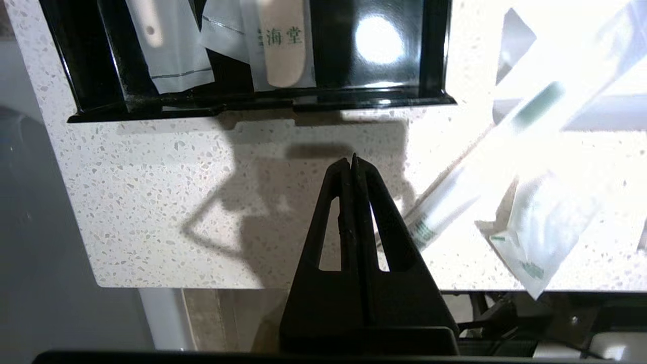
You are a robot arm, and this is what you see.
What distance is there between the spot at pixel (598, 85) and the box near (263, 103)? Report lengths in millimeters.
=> 210
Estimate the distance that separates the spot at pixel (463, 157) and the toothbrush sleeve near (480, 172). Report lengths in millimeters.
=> 17
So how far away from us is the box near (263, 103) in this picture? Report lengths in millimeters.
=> 209
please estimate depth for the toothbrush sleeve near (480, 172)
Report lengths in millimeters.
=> 230
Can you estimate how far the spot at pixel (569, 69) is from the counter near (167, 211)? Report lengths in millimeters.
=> 292
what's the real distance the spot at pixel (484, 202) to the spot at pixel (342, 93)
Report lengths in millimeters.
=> 130
